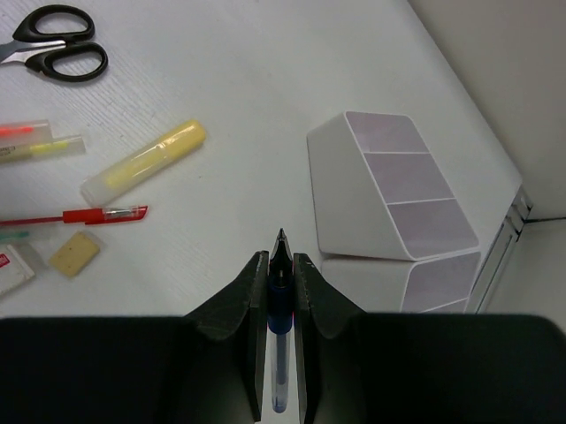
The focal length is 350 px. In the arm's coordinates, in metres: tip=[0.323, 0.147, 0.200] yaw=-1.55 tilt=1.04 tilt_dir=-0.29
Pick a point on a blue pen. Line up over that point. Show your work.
Blue pen: pixel (279, 277)
Where the gripper would land: (183, 254)
Error right in the image ≈ -0.010 m (measured in the arm's xy plane; from this camera angle, the point appears right of the landing spot)
Error up in the image ≈ -0.006 m
Image right, in the arm's axes = (cos(yaw), sin(yaw)) = (cos(-1.55), sin(-1.55)) = (0.021, -1.000)
Image up, in the arm's axes = (-sin(yaw), cos(yaw)) = (1.000, 0.021)
Move = error right · image right + error up · image up = -0.010 · (0.021, -1.000) + (-0.006) · (1.000, 0.021) = (-0.006, 0.010) m
Goal = tip + move = (0.323, 0.147) + (-0.006, 0.010) = (0.317, 0.157) m
Distance to move = √((-0.006)² + 0.010²) = 0.012 m
Lined up before the move (within 0.02 m)? 0.012 < 0.02, so yes
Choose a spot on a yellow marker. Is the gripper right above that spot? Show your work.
Yellow marker: pixel (183, 139)
Where the gripper would land: (183, 254)
Error right in the image ≈ -0.007 m
Error up in the image ≈ 0.105 m
Image right, in the arm's axes = (cos(yaw), sin(yaw)) = (cos(-1.55), sin(-1.55)) = (0.021, -1.000)
Image up, in the arm's axes = (-sin(yaw), cos(yaw)) = (1.000, 0.021)
Move = error right · image right + error up · image up = -0.007 · (0.021, -1.000) + 0.105 · (1.000, 0.021) = (0.105, 0.009) m
Goal = tip + move = (0.323, 0.147) + (0.105, 0.009) = (0.428, 0.156) m
Distance to move = √(0.105² + 0.009²) = 0.105 m
Lined up (within 0.02 m)? 0.105 ≥ 0.02, so no
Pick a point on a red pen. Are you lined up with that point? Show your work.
Red pen: pixel (99, 215)
Where the gripper would land: (183, 254)
Error right in the image ≈ -0.072 m
Error up in the image ≈ 0.033 m
Image right, in the arm's axes = (cos(yaw), sin(yaw)) = (cos(-1.55), sin(-1.55)) = (0.021, -1.000)
Image up, in the arm's axes = (-sin(yaw), cos(yaw)) = (1.000, 0.021)
Move = error right · image right + error up · image up = -0.072 · (0.021, -1.000) + 0.033 · (1.000, 0.021) = (0.031, 0.073) m
Goal = tip + move = (0.323, 0.147) + (0.031, 0.073) = (0.354, 0.220) m
Distance to move = √(0.031² + 0.073²) = 0.079 m
Lined up (within 0.02 m)? 0.079 ≥ 0.02, so no
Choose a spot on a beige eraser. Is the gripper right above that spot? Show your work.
Beige eraser: pixel (77, 252)
Where the gripper would land: (183, 254)
Error right in the image ≈ -0.087 m
Error up in the image ≈ 0.003 m
Image right, in the arm's axes = (cos(yaw), sin(yaw)) = (cos(-1.55), sin(-1.55)) = (0.021, -1.000)
Image up, in the arm's axes = (-sin(yaw), cos(yaw)) = (1.000, 0.021)
Move = error right · image right + error up · image up = -0.087 · (0.021, -1.000) + 0.003 · (1.000, 0.021) = (0.001, 0.087) m
Goal = tip + move = (0.323, 0.147) + (0.001, 0.087) = (0.324, 0.234) m
Distance to move = √(0.001² + 0.087²) = 0.087 m
Lined up (within 0.02 m)? 0.087 ≥ 0.02, so no
